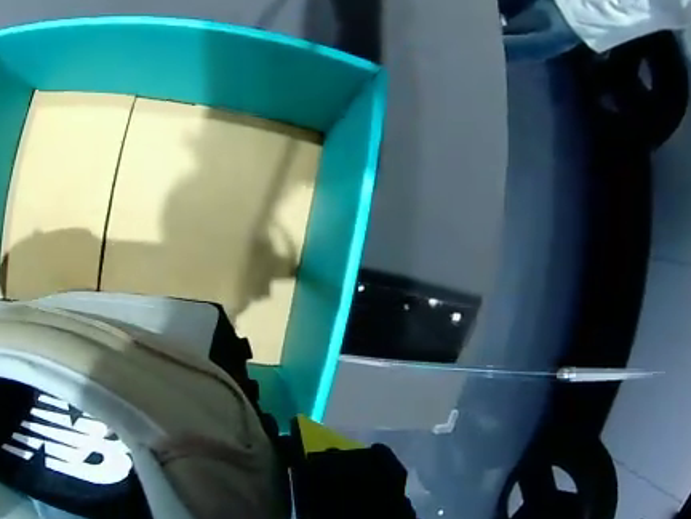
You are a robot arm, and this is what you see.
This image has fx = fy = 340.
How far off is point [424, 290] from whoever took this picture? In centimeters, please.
~42.7 cm
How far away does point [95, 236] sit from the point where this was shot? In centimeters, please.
~28.2 cm
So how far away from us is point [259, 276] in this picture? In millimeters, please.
~346 mm
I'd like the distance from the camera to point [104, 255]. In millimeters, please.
~287 mm
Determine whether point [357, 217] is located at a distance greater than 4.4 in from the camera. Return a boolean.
true
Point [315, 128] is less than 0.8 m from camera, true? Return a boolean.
true
